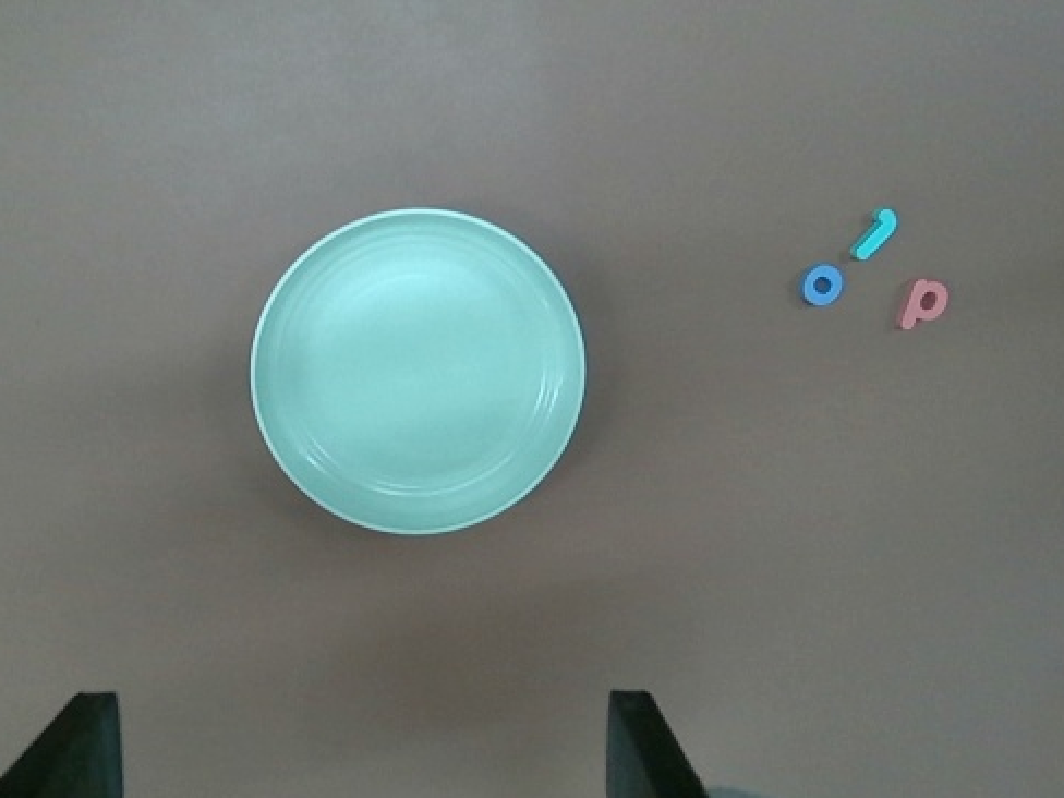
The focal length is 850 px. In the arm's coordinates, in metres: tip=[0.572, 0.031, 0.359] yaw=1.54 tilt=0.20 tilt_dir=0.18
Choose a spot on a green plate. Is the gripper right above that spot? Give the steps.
Green plate: pixel (419, 360)
Going straight down, the gripper lands at: (376, 330)
Offset right in the picture ≈ 0.026 m
Offset up in the picture ≈ -0.020 m
Picture right, in the arm's axes = (cos(yaw), sin(yaw)) = (cos(1.54), sin(1.54)) = (0.031, 1.000)
Picture up, in the arm's axes = (-sin(yaw), cos(yaw)) = (-1.000, 0.031)
Move = offset right × picture right + offset up × picture up = 0.026 × (0.031, 1.000) + (-0.020) × (-1.000, 0.031) = (0.021, 0.025) m
Target = tip + move = (0.572, 0.031) + (0.021, 0.025) = (0.593, 0.056) m
Distance to move = √(0.021² + 0.025²) = 0.033 m
Lined up (within 0.02 m)? 0.033 ≥ 0.02, so no
